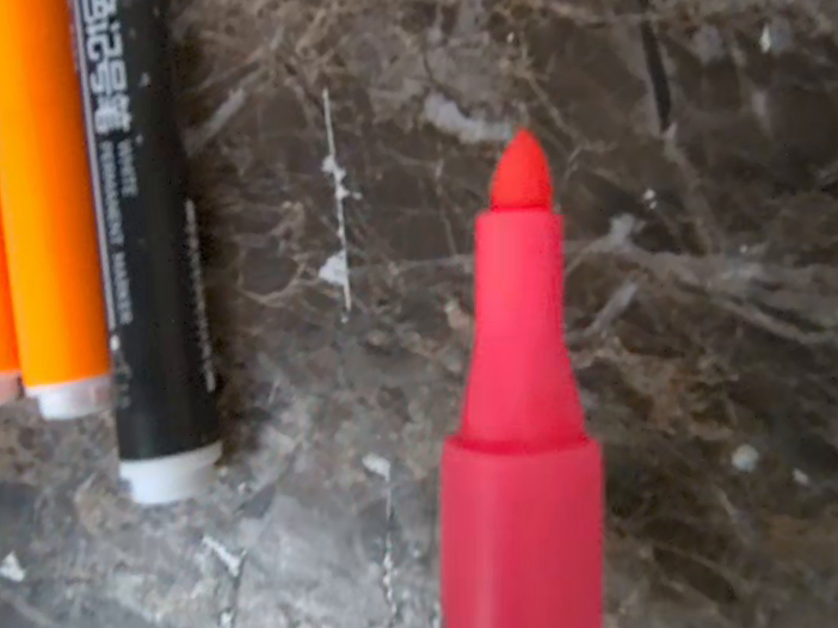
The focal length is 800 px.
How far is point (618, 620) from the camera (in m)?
0.132
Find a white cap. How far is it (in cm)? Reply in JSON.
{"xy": [167, 479], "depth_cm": 12.7}
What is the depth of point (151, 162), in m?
0.127
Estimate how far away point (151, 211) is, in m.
0.127
